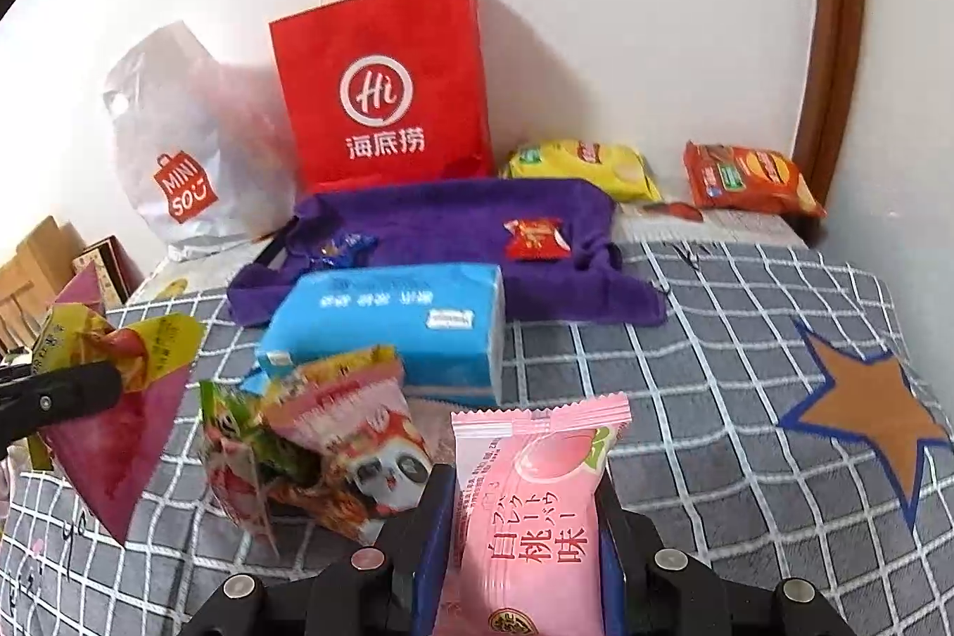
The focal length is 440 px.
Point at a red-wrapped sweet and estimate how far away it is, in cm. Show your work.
Pixel: (535, 236)
Opposite edges: (507, 241), (566, 239)
Size in the image = √((566 − 507)² + (241 − 239)²) = 59 px
Physical size ≈ 5.3 cm
Distance from the camera = focal length × physical size ÷ size in the image = 440 × 5.3 ÷ 59 = 39.5 cm
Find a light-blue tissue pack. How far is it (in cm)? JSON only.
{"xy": [398, 325], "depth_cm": 24.6}
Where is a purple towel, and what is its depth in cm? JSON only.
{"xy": [455, 226], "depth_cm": 43.7}
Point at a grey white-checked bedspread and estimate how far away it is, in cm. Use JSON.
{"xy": [756, 380], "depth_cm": 27.5}
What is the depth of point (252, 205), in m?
0.441
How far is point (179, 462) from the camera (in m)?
0.242
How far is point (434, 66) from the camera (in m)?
0.361
